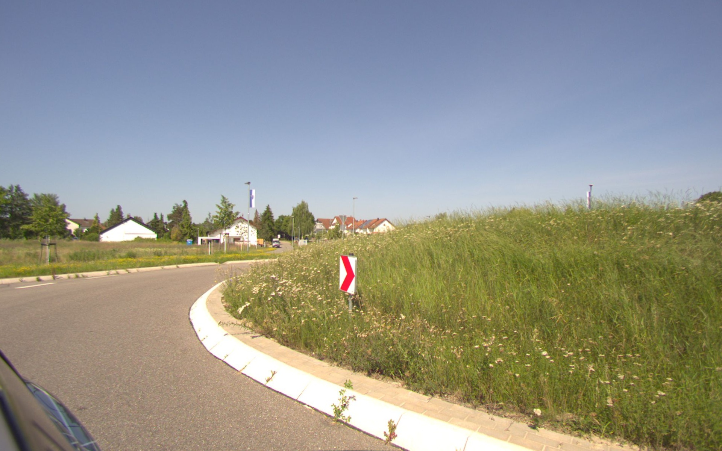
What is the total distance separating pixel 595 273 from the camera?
15.3ft

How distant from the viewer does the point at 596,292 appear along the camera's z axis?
167 inches

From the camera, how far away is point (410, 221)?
10.7 m

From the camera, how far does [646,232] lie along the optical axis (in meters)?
6.48

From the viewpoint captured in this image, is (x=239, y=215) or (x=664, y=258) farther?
(x=239, y=215)

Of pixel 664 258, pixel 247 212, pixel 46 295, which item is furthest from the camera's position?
pixel 247 212

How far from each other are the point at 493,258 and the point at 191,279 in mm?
12902

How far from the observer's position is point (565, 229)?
22.0 feet

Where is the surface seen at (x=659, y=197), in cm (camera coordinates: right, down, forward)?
(618, -52, 761)

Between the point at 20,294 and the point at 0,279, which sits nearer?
the point at 20,294

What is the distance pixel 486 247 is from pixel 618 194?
4.91m

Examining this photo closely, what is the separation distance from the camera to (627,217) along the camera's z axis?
261 inches

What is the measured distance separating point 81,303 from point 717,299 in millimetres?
11417

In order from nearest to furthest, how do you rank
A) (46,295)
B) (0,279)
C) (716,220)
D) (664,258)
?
(664,258) < (716,220) < (46,295) < (0,279)

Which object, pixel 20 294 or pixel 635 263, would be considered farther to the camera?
pixel 20 294

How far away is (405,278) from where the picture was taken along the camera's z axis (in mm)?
5453

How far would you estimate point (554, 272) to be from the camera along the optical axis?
4.76m

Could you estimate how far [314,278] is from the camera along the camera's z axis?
25.8 ft

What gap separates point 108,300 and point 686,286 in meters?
11.1

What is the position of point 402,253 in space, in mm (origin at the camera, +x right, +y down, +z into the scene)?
(840, 497, 6629)

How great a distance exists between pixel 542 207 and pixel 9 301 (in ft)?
43.2

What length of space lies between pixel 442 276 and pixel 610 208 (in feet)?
19.9

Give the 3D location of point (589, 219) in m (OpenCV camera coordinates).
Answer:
(4.76, -0.10, 7.65)
